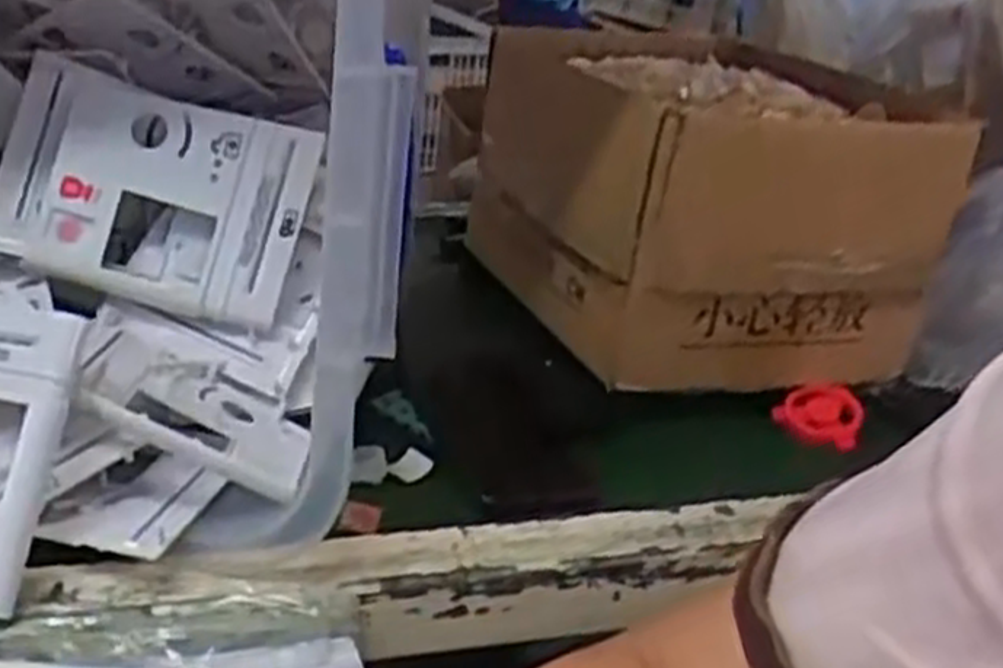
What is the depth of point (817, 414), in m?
0.745
